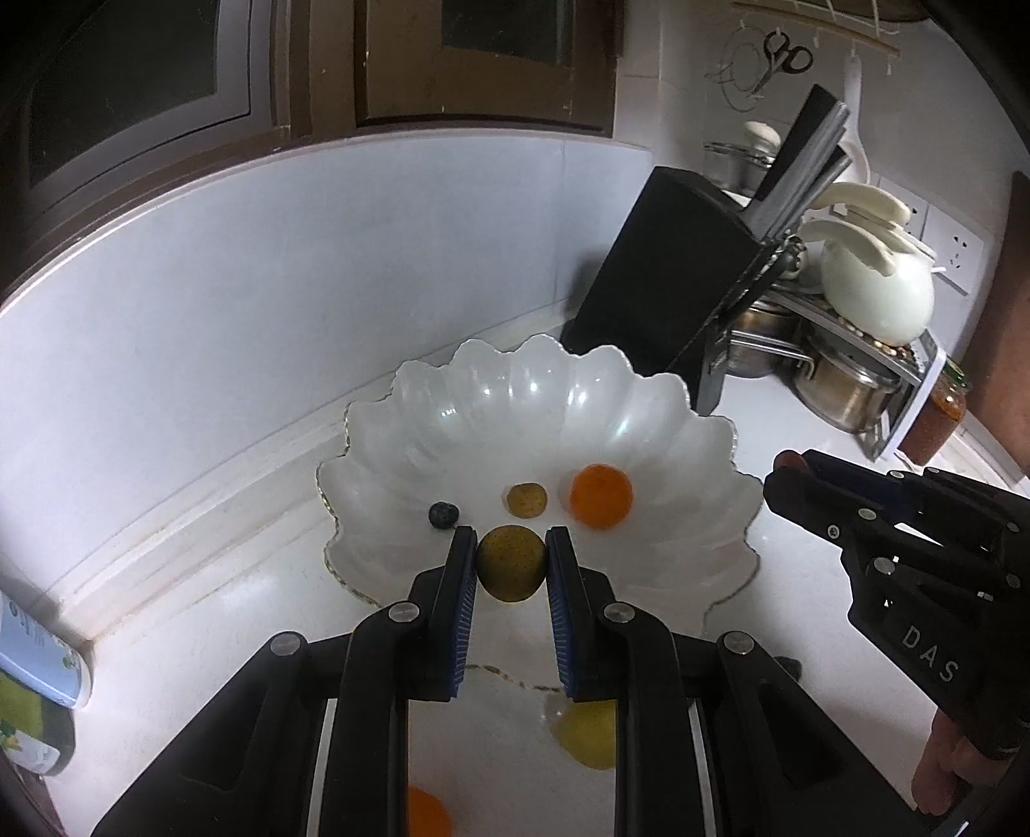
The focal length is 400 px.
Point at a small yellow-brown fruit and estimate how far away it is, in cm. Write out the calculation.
Pixel: (526, 499)
Opposite edges: (503, 500), (547, 500)
Span in the image = 547 - 503 = 44 px
Real span: about 3.0 cm
Depth = focal length * real span / span in the image = 400 * 3.0 / 44 = 27.3 cm
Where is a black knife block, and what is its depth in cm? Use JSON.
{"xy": [651, 271], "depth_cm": 29.6}
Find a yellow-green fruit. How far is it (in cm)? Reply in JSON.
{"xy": [512, 564], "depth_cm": 10.7}
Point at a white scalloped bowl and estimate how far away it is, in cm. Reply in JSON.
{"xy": [451, 413], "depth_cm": 32.0}
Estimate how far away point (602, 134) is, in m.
0.405
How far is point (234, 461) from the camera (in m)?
0.242
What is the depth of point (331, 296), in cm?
24.2
